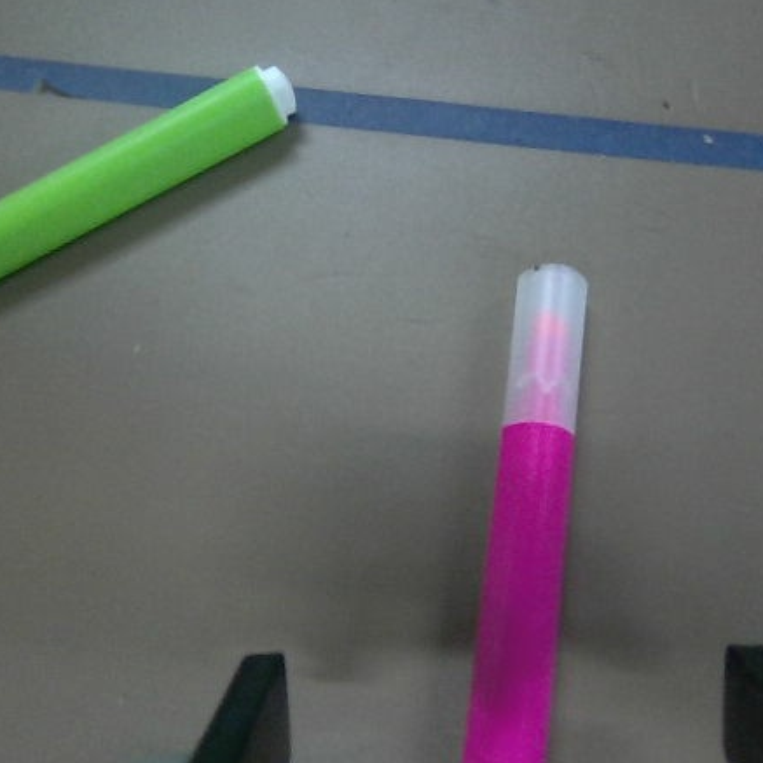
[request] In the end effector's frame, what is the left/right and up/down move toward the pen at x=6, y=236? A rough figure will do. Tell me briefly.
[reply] You'd move 11 cm to the left and 9 cm up.
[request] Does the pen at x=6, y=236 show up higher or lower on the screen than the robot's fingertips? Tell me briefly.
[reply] The pen at x=6, y=236 is higher in the frame.
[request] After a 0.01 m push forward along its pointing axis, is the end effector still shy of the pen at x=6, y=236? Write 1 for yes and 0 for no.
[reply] 1
